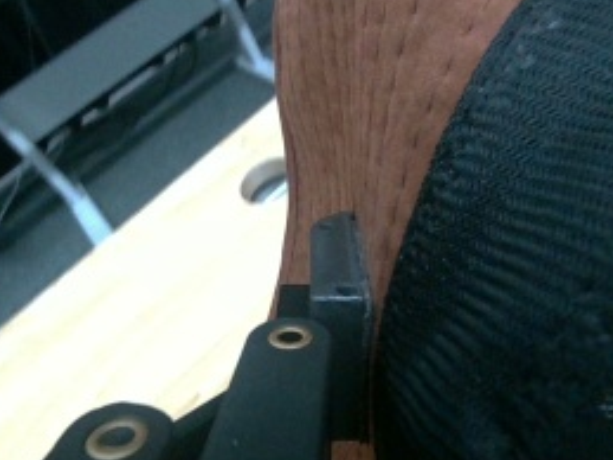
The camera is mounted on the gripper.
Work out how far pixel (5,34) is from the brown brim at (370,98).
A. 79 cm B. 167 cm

B

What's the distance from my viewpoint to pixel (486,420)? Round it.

6 cm

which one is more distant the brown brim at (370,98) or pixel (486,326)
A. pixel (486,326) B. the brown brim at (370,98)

B

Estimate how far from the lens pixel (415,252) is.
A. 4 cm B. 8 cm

B

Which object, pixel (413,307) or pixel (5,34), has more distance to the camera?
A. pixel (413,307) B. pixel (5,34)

B

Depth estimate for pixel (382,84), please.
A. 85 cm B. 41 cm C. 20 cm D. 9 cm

D

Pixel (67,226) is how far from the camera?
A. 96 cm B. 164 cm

B

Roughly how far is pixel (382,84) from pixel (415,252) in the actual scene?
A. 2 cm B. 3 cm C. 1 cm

B

